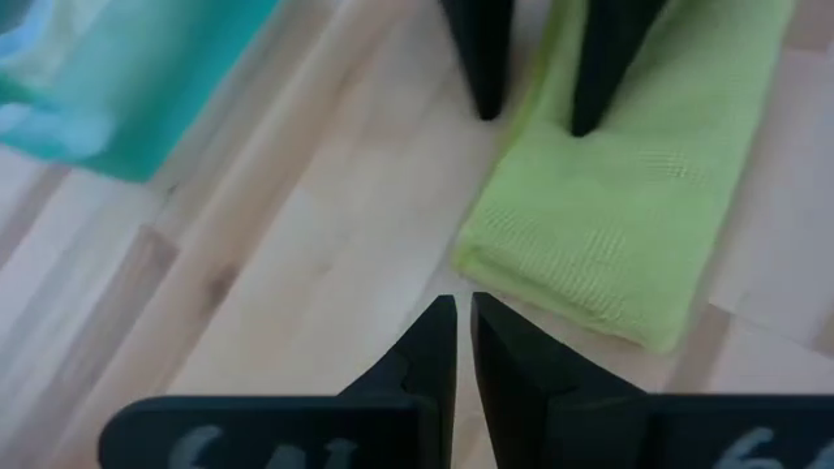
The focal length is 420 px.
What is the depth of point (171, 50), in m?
0.224
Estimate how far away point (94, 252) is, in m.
0.245
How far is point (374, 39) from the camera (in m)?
0.222
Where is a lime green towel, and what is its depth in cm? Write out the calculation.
Location: (589, 233)
Edges: (524, 105), (736, 180)
Apparent size = √((736 - 524)² + (180 - 105)²) = 225 px
Real size ≈ 7.8 cm
Distance from the camera = focal length · real size / apparent size = 420 · 7.8 / 225 = 14.6 cm
